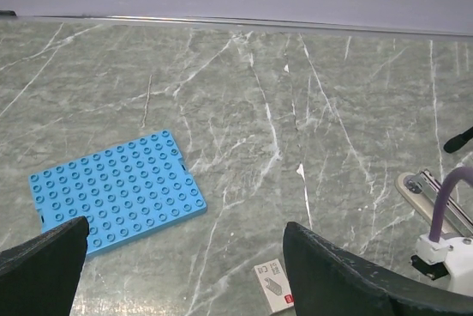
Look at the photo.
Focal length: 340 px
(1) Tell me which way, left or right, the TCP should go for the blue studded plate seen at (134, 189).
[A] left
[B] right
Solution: A
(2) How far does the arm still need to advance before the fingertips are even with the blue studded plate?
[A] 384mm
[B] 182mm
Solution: B
